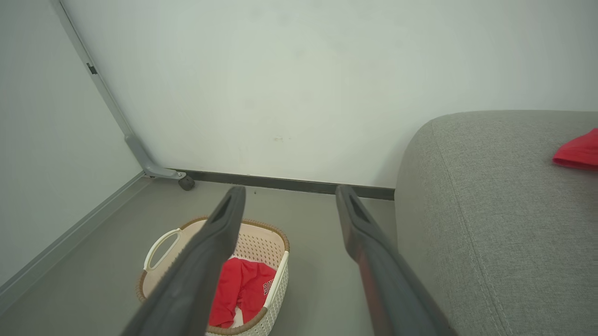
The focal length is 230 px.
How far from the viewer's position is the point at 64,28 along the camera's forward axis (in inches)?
26.02

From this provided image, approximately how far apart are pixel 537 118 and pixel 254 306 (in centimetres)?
67.0

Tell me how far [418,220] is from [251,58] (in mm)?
551

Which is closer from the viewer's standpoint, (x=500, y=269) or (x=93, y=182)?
(x=500, y=269)

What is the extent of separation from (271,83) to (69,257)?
87.6 cm

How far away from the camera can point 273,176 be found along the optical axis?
84.3cm

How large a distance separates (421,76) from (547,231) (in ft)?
1.337

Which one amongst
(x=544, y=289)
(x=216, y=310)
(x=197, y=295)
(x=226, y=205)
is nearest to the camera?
(x=197, y=295)

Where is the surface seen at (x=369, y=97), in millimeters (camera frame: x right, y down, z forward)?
(175, -220, 570)

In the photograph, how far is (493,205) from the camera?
265 mm

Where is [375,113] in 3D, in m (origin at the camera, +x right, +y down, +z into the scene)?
(0.197, -0.186, 0.590)

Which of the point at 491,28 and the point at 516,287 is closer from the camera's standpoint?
the point at 516,287

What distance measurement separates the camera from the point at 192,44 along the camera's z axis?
2.028 feet

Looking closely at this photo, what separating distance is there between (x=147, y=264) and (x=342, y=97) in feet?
1.962

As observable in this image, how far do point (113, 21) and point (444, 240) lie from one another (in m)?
0.972

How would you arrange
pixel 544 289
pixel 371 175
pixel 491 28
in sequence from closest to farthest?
pixel 544 289 < pixel 491 28 < pixel 371 175

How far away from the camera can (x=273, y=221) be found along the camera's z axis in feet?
2.449

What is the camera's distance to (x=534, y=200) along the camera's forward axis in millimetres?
248

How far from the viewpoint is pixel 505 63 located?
439mm

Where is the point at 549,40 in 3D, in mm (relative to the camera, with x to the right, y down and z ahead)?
(462, -269, 391)

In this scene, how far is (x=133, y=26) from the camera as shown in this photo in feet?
2.073

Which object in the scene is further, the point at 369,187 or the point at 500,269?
the point at 369,187

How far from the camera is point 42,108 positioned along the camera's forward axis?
2.097ft
